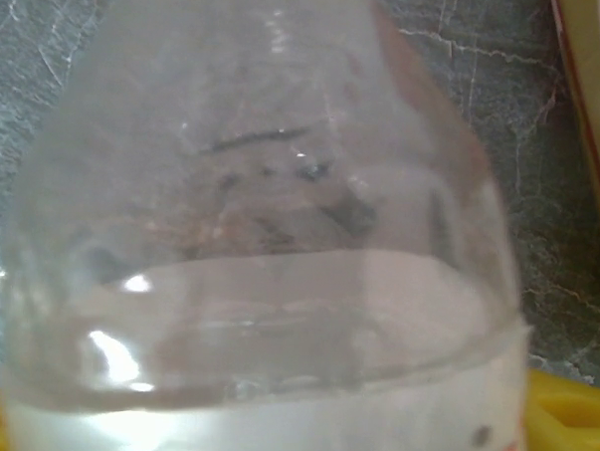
depth to the spot at <500, 279> ... 3.7 inches.
the spot at <499, 206> depth ... 3.6 inches.
straight-line distance the spot at <500, 279> to the spot at <521, 302> ... 0.4 inches.
estimated 3D distance, the spot at <41, 77> to the spot at <498, 185> ... 4.2 inches.
the spot at <372, 60> distance to camera ... 3.3 inches.
camera range to the spot at <41, 77> ... 3.3 inches.
direct distance the spot at <372, 60>–the spot at <499, 206> ... 1.8 inches.
